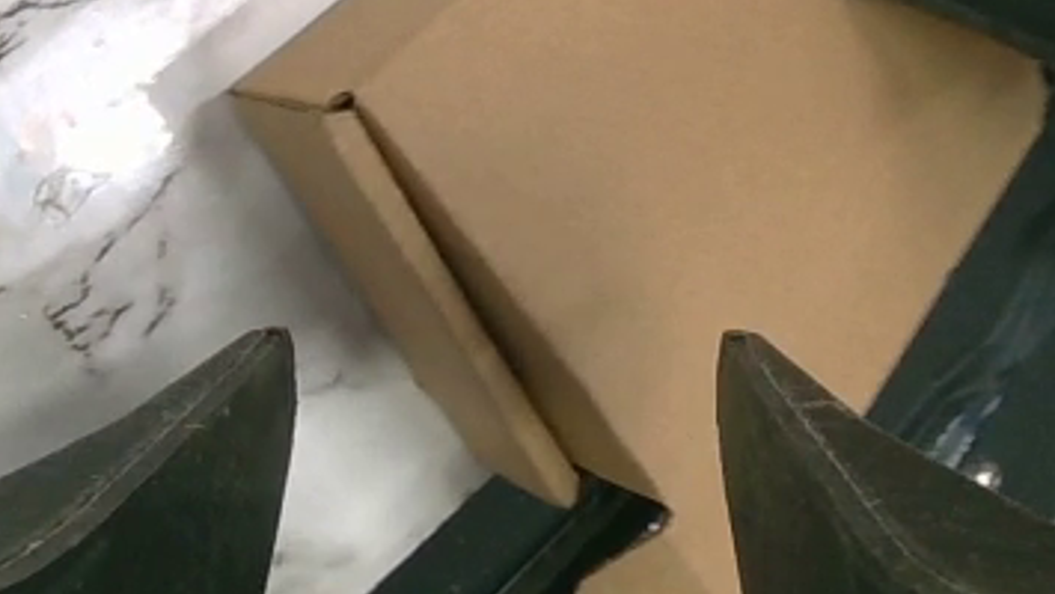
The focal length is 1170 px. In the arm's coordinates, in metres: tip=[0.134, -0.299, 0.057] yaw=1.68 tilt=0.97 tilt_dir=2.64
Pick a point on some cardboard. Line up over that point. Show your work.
Cardboard: pixel (598, 135)
Going straight down, the gripper lands at: (396, 328)
Offset right in the picture ~ 0.025 m
Offset up in the picture ~ 0.027 m
Picture right, in the arm's axes = (cos(yaw), sin(yaw)) = (cos(1.68), sin(1.68)) = (-0.109, 0.994)
Picture up, in the arm's axes = (-sin(yaw), cos(yaw)) = (-0.994, -0.109)
Move = offset right * picture right + offset up * picture up = 0.025 * (-0.109, 0.994) + 0.027 * (-0.994, -0.109) = (-0.030, 0.022) m
Target = tip + move = (0.134, -0.299) + (-0.030, 0.022) = (0.104, -0.277) m
Length of the move = sqrt((-0.030)**2 + 0.022**2) = 0.037 m
Lined up to begin with (within 0.02 m)? 0.037 >= 0.02, so no
